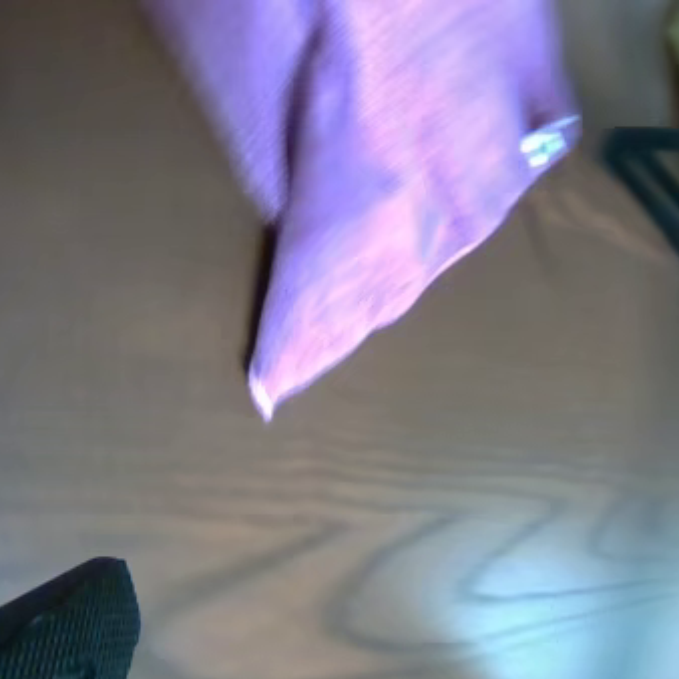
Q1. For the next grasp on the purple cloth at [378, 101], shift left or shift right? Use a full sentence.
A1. To reach the purple cloth at [378, 101], the hand has to go left.

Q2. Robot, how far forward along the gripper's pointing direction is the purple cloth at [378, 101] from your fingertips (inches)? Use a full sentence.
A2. Along where the gripper points, the separation between its tips and the purple cloth at [378, 101] is 9.8 inches.

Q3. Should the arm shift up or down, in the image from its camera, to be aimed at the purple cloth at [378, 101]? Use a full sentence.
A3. To point right at the purple cloth at [378, 101], the image-frame shift for the gripper is up.

